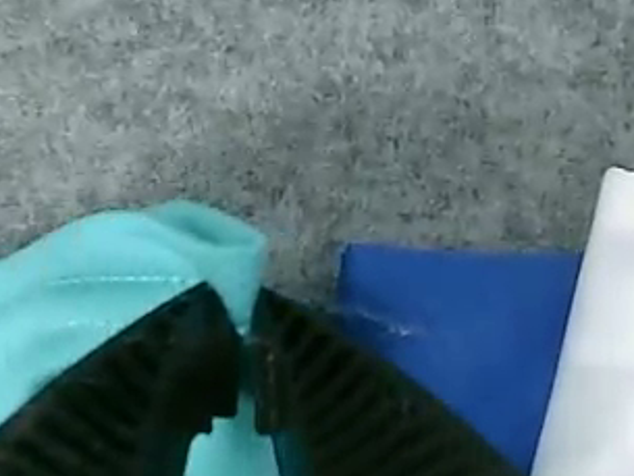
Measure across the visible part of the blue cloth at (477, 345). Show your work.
Actual size ≈ 4.0 cm
Edges: (337, 313), (556, 363)
Size in the image = √((556 − 337)² + (363 − 313)²) = 225 px
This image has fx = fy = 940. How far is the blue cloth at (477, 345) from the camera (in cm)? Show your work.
Distance = focal length × actual size / size in the image = 940 × 4.0 / 225 = 16.7 cm
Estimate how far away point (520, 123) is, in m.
0.178
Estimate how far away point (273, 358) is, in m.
0.121
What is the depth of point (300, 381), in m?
0.116
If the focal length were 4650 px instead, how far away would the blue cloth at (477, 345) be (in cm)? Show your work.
Distance = focal length × actual size / size in the image = 4650 × 4.0 / 225 = 82.7 cm
